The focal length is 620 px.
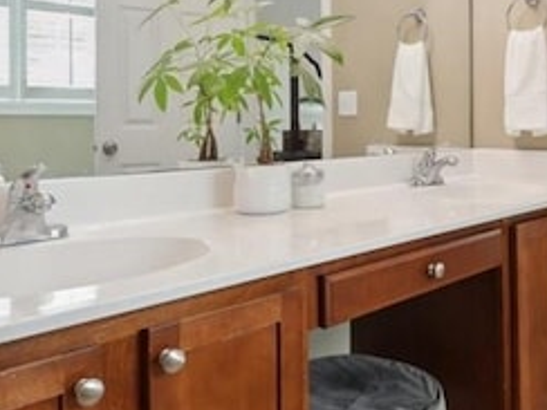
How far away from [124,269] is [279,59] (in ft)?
2.30

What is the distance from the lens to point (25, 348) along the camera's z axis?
0.80m

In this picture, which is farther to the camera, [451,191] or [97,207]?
[451,191]

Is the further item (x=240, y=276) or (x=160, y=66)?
(x=160, y=66)

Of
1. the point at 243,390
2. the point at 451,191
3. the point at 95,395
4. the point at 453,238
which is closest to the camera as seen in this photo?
the point at 95,395

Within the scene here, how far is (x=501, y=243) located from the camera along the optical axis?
1.40 meters

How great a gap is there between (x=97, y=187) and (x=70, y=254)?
197mm

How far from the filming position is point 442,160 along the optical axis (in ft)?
6.45

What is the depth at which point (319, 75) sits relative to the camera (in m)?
1.81

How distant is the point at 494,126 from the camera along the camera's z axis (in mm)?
2110

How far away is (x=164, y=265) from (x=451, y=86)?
52.6 inches

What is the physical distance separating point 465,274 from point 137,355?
74cm

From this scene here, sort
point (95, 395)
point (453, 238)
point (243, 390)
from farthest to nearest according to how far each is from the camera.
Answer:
point (453, 238), point (243, 390), point (95, 395)

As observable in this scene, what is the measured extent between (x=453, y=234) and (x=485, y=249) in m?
0.11

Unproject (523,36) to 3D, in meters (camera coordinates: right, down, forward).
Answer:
(0.83, -0.56, 1.90)

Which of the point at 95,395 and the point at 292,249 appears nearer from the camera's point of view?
the point at 95,395

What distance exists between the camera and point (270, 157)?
63.4 inches

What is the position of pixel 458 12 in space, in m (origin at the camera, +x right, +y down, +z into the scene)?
(0.67, -0.69, 2.09)

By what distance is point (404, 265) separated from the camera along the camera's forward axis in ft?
3.97

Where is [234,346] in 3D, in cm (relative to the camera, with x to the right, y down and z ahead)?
(-5, 20, 96)

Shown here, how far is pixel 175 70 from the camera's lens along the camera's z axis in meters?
1.50

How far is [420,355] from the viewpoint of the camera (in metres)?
1.65

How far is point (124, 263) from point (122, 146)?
315 mm
